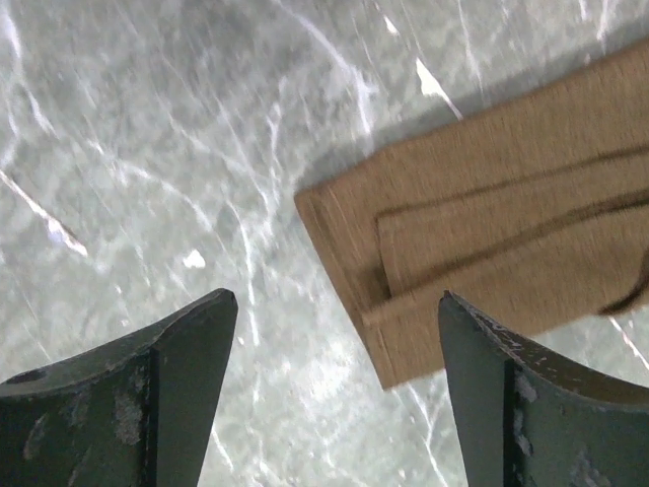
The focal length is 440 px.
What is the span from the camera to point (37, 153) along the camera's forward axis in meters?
0.260

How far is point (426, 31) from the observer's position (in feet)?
0.803

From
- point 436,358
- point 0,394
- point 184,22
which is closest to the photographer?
point 0,394

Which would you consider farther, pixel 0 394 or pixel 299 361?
pixel 299 361

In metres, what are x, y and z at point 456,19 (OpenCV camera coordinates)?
(0.075, -0.127, 0.243)

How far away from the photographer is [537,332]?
27.6cm

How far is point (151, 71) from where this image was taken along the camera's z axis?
24.9 cm

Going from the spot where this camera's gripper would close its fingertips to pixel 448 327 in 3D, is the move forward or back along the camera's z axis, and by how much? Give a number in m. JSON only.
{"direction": "back", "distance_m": 0.021}

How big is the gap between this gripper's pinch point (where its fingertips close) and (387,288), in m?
0.130

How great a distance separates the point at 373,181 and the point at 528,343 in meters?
0.175

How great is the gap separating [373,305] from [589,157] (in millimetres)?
162

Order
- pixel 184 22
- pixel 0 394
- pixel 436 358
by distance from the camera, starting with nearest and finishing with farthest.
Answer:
pixel 0 394, pixel 184 22, pixel 436 358

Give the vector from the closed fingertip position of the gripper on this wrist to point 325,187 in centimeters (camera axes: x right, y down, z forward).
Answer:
(-0.3, -5.1, 10.7)

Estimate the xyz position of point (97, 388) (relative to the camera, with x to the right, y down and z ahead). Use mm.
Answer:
(-36, 23, 72)

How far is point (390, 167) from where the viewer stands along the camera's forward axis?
0.259 meters

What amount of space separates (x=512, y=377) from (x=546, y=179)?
21.9 cm

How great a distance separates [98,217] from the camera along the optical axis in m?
0.271

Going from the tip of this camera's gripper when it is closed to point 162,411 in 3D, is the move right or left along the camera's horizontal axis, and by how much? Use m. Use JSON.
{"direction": "left", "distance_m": 0.038}

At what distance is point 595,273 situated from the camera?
27.1cm

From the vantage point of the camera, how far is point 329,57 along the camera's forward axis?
0.248 meters

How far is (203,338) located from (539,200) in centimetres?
22.8

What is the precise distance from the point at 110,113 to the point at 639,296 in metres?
0.348

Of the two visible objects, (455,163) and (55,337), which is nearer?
(455,163)

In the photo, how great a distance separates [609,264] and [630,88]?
108mm

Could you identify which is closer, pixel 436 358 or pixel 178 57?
pixel 178 57

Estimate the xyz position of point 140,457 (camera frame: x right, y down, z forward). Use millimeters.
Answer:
(-35, 41, 86)

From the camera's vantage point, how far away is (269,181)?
10.51 inches
